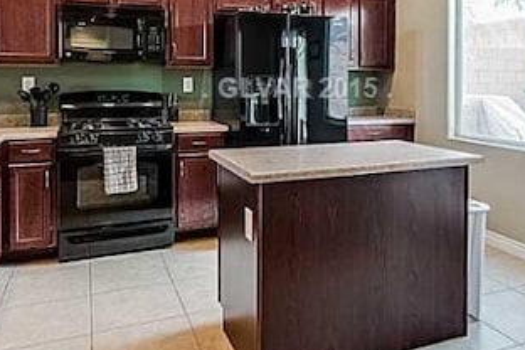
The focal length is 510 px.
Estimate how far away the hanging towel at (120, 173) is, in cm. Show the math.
Endpoints: (120, 146), (120, 195)
Physical span ≈ 35.3 cm
Span in pixels = 195 − 146 = 49 px
Distance from the camera = focal length × physical span ÷ span in pixels = 510 × 35.3 ÷ 49 = 367.4 cm
